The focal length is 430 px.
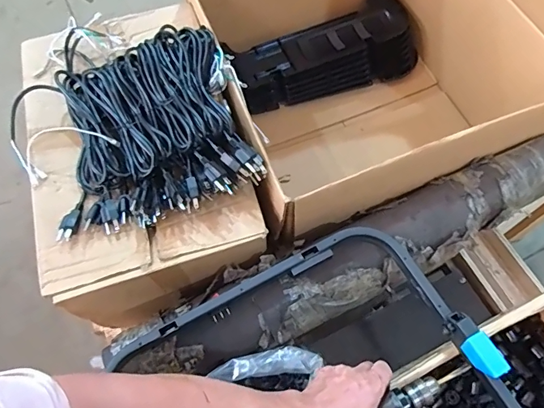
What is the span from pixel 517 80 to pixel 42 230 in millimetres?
1010

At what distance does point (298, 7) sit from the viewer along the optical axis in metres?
1.035

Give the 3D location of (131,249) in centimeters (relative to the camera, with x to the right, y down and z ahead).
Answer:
(-21.8, 7.0, 66.3)

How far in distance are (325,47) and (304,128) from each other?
200 millimetres

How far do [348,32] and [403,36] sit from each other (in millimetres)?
131

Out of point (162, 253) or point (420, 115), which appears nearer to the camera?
point (162, 253)

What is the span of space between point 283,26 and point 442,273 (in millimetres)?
687

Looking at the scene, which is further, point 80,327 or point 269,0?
point 80,327

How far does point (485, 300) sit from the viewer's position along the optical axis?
2.771 feet

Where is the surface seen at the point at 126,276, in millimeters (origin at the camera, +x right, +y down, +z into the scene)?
(-216, 107, 630)

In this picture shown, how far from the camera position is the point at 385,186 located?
72.4 centimetres

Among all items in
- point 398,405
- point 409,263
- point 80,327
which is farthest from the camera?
point 80,327

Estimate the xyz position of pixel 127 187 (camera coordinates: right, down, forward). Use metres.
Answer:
(-0.242, -0.028, 0.714)

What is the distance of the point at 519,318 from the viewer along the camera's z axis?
646 millimetres

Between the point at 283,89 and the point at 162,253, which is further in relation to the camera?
the point at 283,89

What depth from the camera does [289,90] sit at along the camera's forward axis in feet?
3.337

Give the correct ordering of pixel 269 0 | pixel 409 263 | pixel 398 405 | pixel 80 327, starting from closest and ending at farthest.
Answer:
pixel 398 405 → pixel 409 263 → pixel 269 0 → pixel 80 327

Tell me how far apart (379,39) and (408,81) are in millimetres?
132

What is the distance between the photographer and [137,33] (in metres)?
0.854

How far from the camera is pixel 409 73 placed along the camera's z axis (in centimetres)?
107.7

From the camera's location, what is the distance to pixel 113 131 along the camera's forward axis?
2.362 ft

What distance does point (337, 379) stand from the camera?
55.2 centimetres

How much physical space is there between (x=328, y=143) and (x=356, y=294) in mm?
430
